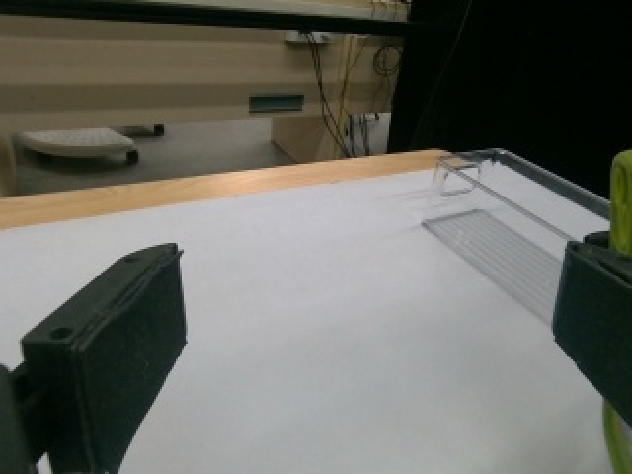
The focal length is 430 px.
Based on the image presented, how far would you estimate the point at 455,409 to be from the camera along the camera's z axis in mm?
256

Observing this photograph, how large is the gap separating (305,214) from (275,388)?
21.2cm

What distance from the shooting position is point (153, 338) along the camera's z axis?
3.11 inches

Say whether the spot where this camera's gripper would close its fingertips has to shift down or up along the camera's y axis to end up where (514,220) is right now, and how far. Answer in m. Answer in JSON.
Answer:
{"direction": "up", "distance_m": 0.026}

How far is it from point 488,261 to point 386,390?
0.191 m

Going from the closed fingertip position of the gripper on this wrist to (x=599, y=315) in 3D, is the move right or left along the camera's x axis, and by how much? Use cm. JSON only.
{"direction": "right", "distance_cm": 4.3}

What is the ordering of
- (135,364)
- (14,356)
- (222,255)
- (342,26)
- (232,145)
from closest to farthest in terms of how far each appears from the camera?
(135,364) < (14,356) < (222,255) < (342,26) < (232,145)

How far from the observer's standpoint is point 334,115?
169.1 centimetres

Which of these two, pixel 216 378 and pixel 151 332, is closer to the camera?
pixel 151 332

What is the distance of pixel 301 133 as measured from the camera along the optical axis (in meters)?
1.968

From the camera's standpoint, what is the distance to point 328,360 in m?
0.278

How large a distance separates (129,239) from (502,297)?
1.043 ft

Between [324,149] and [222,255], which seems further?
[324,149]

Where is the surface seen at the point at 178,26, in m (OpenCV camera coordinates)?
(-0.409, -0.629, 1.280)

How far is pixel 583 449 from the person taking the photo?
0.242 metres

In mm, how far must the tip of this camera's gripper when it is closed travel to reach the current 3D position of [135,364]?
60

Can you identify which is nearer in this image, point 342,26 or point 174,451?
point 174,451

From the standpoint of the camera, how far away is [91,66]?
4.054ft

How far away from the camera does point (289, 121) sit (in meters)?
2.044

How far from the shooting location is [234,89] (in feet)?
4.791

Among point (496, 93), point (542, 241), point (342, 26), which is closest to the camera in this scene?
point (542, 241)

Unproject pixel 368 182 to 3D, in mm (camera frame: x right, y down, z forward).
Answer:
(63, -65, 516)

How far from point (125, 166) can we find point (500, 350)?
5.951 feet

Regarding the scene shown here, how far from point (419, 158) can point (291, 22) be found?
658mm

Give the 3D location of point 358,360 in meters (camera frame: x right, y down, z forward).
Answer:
(0.028, 0.081, 0.280)

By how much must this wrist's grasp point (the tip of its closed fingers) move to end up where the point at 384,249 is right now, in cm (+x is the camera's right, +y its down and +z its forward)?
(5.2, 0.4, 28.2)

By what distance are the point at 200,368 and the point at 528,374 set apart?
21.6 centimetres
